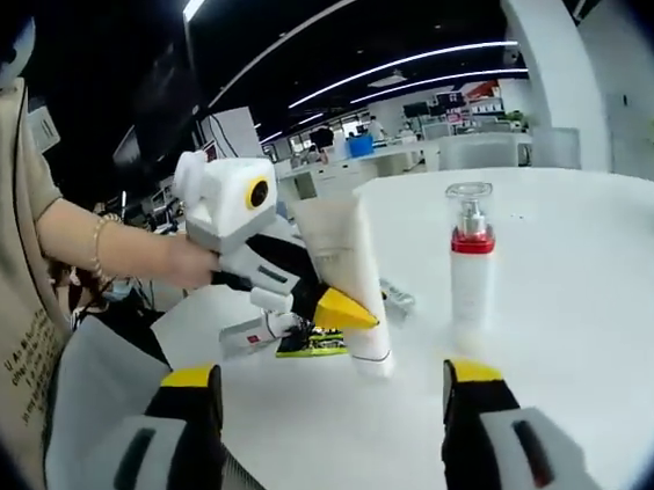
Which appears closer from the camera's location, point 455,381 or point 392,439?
point 455,381

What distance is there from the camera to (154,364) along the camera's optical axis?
1.004 feet

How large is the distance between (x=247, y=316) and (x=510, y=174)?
38.09 inches

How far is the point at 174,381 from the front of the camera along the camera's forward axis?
0.246ft

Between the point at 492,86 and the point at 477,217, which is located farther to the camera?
the point at 492,86

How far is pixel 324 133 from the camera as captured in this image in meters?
4.309

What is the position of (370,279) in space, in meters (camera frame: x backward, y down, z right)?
(-0.170, 0.025, 0.031)

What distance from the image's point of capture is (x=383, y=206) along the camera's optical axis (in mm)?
745

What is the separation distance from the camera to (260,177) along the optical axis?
0.178 metres

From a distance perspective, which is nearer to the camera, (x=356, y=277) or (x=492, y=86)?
(x=356, y=277)

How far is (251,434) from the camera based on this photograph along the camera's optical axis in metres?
0.188

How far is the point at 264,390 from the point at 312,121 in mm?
6030

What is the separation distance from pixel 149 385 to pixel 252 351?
0.638 ft

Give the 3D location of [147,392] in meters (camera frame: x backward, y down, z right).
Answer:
(-0.246, 0.221, -0.279)

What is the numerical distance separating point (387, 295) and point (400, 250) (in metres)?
0.176

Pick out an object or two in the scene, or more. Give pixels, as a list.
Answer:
- table (588,327)

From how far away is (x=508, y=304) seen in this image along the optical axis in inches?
9.32

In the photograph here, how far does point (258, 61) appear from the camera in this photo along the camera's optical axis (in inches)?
111.15
